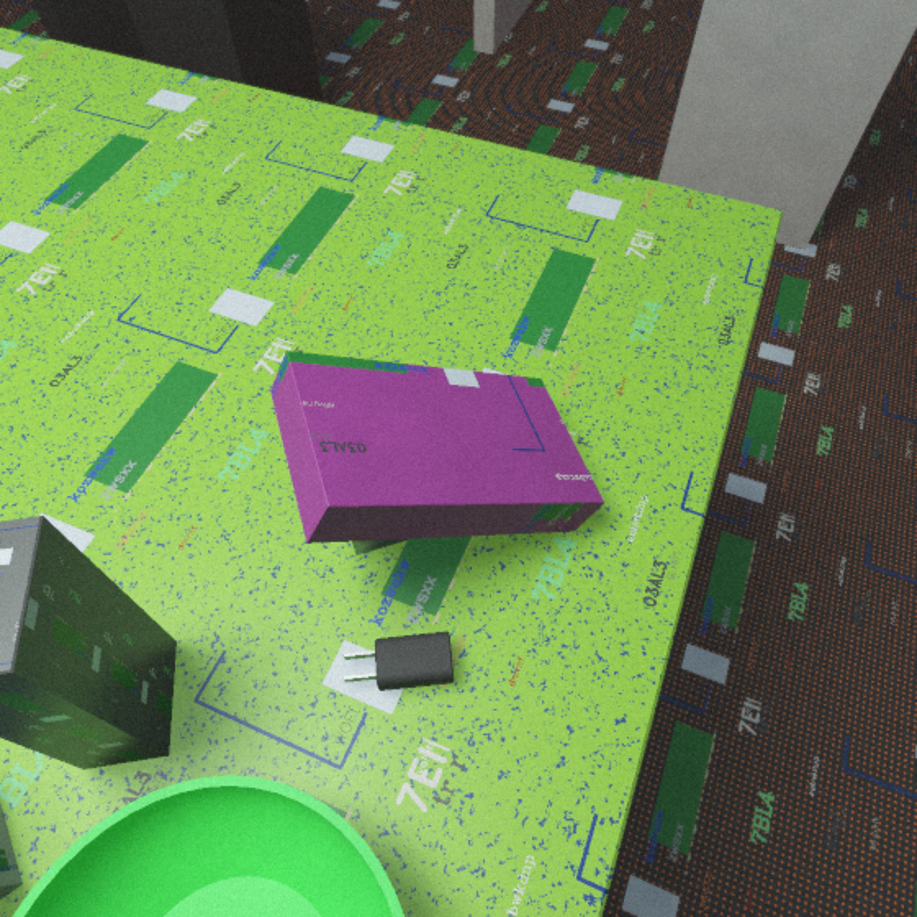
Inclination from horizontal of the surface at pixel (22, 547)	0 degrees
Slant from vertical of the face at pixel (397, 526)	0 degrees
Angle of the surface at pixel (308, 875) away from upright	44 degrees
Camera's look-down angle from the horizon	57 degrees
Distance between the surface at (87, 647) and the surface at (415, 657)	6.4 inches
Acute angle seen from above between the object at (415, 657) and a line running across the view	6 degrees
